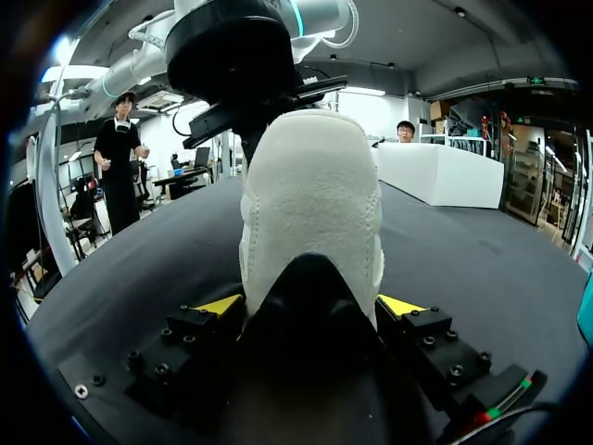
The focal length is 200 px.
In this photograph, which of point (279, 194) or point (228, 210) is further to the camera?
point (228, 210)

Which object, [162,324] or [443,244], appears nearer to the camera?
[162,324]

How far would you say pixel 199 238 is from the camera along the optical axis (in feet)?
0.787

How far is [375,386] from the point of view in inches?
2.87

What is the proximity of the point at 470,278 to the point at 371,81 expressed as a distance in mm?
5200

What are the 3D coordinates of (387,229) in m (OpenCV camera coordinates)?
(0.112, 0.002, 0.266)

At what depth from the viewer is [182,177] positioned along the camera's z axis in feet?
4.768

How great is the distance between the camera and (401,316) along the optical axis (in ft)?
0.249

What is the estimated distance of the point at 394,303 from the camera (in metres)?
0.095

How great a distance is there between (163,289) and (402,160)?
59.4 cm

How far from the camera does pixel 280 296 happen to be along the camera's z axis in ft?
0.243

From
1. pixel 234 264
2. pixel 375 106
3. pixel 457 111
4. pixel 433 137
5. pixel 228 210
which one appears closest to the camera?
pixel 234 264

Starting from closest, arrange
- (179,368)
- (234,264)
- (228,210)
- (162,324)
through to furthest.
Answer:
(179,368) → (162,324) → (234,264) → (228,210)

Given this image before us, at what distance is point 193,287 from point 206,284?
0.013 m

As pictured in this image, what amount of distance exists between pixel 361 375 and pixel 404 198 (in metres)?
0.432

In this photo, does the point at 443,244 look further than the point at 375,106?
No

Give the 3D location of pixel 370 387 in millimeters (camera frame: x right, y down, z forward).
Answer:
(31, 83, 73)

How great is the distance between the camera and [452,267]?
6.57 inches

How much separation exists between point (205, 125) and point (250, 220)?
0.092 meters

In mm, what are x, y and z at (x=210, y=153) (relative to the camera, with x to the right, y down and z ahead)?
(-1223, -919, 2048)

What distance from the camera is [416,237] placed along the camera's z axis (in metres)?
0.238

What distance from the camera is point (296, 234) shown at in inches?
3.01

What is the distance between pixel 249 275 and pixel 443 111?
5108 millimetres
